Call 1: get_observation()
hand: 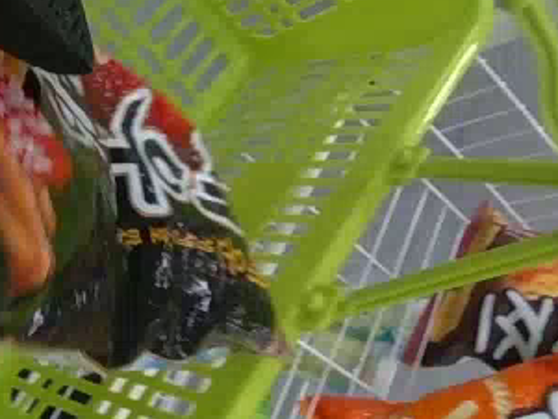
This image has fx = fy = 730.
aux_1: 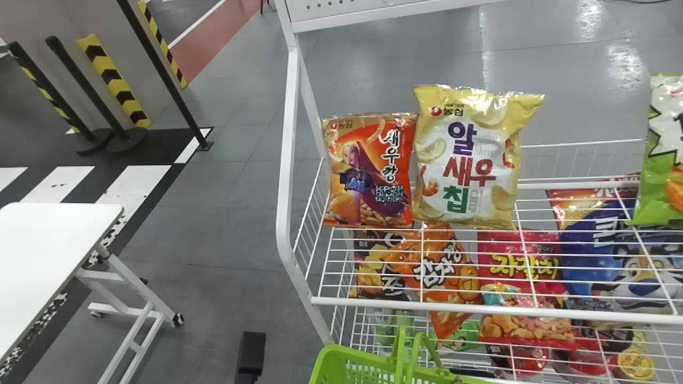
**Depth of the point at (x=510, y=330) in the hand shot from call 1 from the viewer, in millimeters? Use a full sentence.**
Measured from the camera, the point at (x=510, y=330) in the hand shot from call 1 is 488 mm away.

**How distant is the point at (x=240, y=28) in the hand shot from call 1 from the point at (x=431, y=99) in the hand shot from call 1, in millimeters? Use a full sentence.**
The distance separating the point at (x=431, y=99) in the hand shot from call 1 and the point at (x=240, y=28) in the hand shot from call 1 is roughly 179 mm.

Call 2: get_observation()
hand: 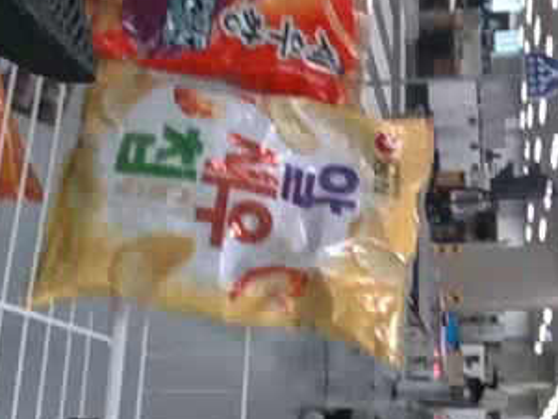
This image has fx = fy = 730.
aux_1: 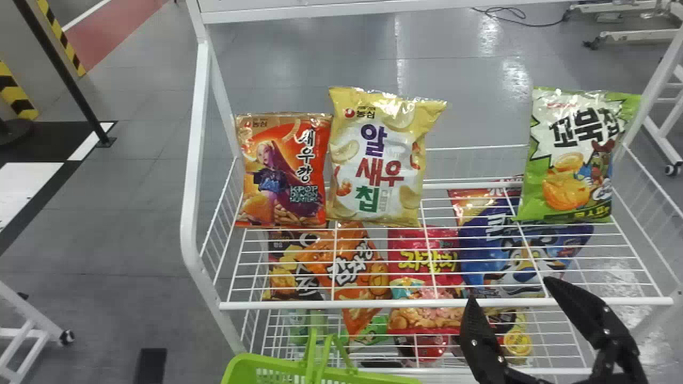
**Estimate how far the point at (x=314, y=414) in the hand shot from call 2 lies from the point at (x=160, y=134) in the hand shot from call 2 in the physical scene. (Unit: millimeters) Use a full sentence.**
The point at (x=160, y=134) in the hand shot from call 2 and the point at (x=314, y=414) in the hand shot from call 2 sit about 3816 mm from each other.

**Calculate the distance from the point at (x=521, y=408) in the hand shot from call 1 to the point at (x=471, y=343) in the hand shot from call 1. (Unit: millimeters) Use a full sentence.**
The direct distance between the point at (x=521, y=408) in the hand shot from call 1 and the point at (x=471, y=343) in the hand shot from call 1 works out to 97 mm.

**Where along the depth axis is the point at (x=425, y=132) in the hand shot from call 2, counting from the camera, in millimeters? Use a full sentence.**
The distance between the lens and the point at (x=425, y=132) in the hand shot from call 2 is 508 mm.

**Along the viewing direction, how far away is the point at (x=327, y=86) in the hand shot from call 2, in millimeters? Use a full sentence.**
Along the camera's viewing axis, the point at (x=327, y=86) in the hand shot from call 2 is 538 mm out.

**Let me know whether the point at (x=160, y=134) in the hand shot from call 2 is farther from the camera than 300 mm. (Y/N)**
Y.

